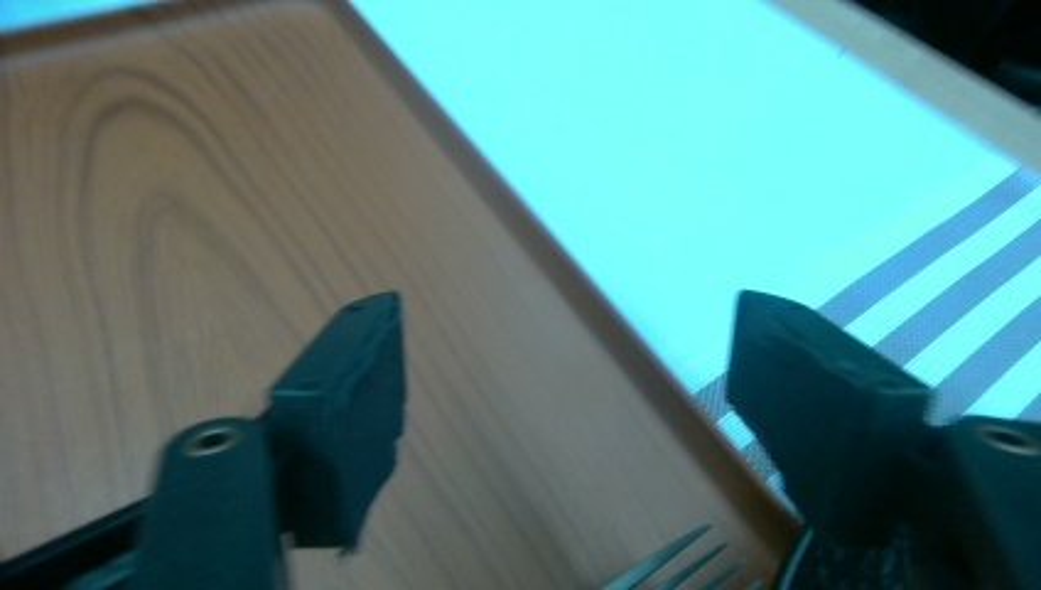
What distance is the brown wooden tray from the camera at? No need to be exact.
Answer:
212 millimeters
